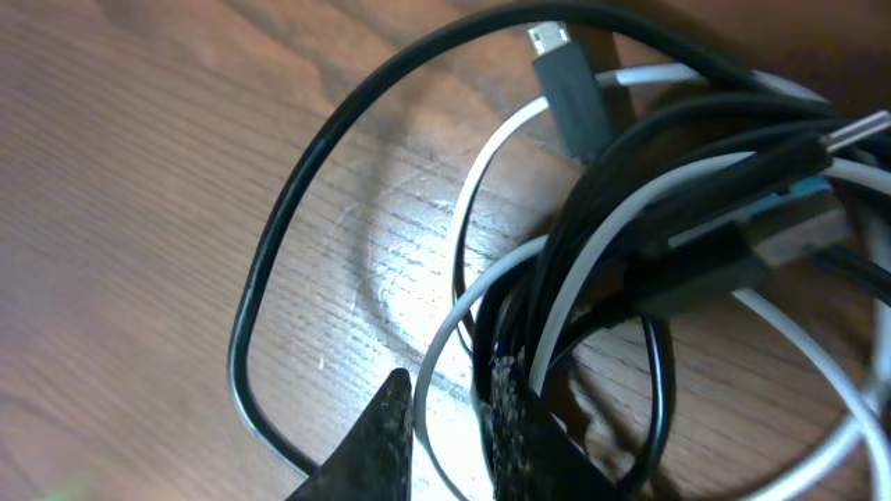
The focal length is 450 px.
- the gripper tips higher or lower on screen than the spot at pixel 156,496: higher
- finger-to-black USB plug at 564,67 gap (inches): 3.0
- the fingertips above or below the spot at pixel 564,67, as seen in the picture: below
